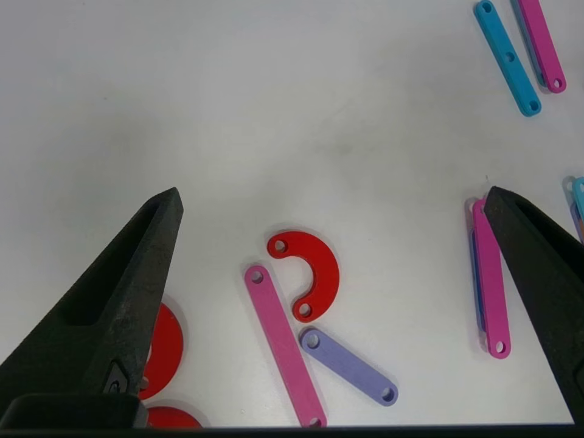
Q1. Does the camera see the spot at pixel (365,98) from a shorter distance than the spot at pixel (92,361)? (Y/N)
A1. N

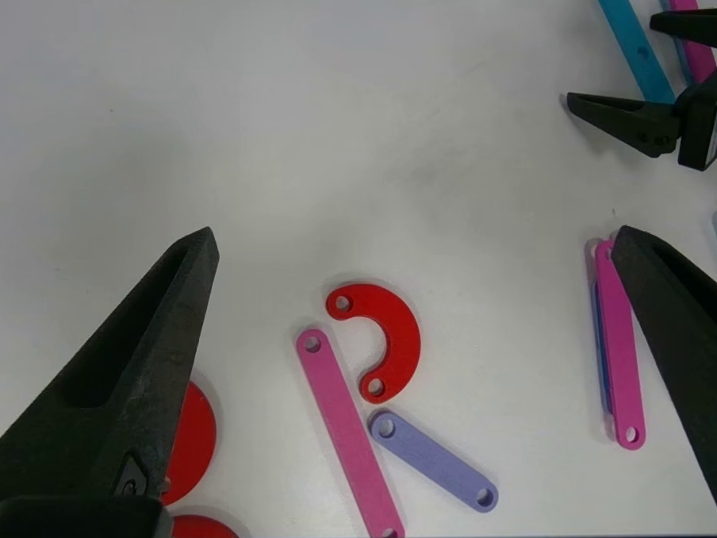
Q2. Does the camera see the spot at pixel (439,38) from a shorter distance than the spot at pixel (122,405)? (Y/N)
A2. N

